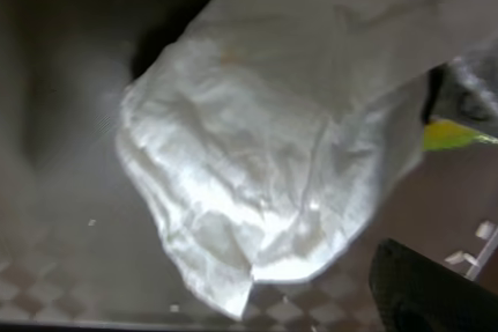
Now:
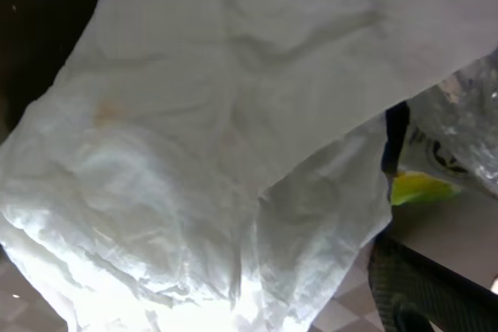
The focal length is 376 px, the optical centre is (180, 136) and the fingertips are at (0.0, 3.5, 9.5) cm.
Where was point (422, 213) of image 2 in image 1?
[445, 157]
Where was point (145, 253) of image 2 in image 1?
[245, 166]
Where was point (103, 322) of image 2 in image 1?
[192, 229]
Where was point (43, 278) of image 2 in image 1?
[150, 191]
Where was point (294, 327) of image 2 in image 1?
[340, 239]
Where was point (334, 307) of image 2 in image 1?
[369, 225]
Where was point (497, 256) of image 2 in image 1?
[488, 201]
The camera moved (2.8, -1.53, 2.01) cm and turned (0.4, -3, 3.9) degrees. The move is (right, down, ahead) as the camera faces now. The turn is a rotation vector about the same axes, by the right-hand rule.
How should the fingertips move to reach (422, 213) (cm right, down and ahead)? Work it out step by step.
Same point in image 1: (445, 157)
Lens distortion: small
Without the rotation = (445, 157) rotated by (-0.4, 3, -3.9) degrees = (477, 141)
Disparity in y = 141 − 213 = -72 px
Pixels from centre = 141 − 136 = 5 px
Depth = (focal length × move down − pixels from centre × move ahead) ÷ disparity = (376 × (-1.53) − 5 × 2.01) ÷ (-72) = (-575.28 − 10.05) ÷ (-72) = -585.33 ÷ (-72) = 8.1 cm
Right of the camera = (x − centre x) × depth ÷ focal length = (422 − 180) × 8.1 ÷ 376 = 5.2 cm
Down from the camera = (y − centre y) × depth ÷ focal length = (213 − 136) × 8.1 ÷ 376 = 1.7 cm
Offset = (right, down, depth) − fingertips = (5.2, 1.7, 8.1) − (0.0, 3.5, 9.5) = (5.2, -1.8, -1.4) cm
If I closed now, would that point be between the fingertips? no
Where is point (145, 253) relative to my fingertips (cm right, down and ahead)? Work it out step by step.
Same point in image 1: (245, 166)
Lens distortion: small
Without the rotation = (245, 166) rotated by (-0.4, 3, -3.9) degrees = (268, 164)
Disparity in x = 268 − 145 = 123 px
Pixels from centre = 268 − 180 = 88 px
Depth = (focal length × move right − pixels from centre × move ahead) ÷ disparity = (376 × 2.8 − 88 × 2.01) ÷ 123 = (1052.8 − 176.88) ÷ 123 = 875.92 ÷ 123 = 7.1 cm
Right of the camera = (x − centre x) × depth ÷ focal length = (145 − 180) × 7.1 ÷ 376 = -0.7 cm
Down from the camera = (y − centre y) × depth ÷ focal length = (253 − 136) × 7.1 ÷ 376 = 2.2 cm
Offset = (right, down, depth) − fingertips = (-0.7, 2.2, 7.1) − (0.0, 3.5, 9.5) = (-0.7, -1.3, -2.4) cm
If I closed now, would that point be between the fingertips? no
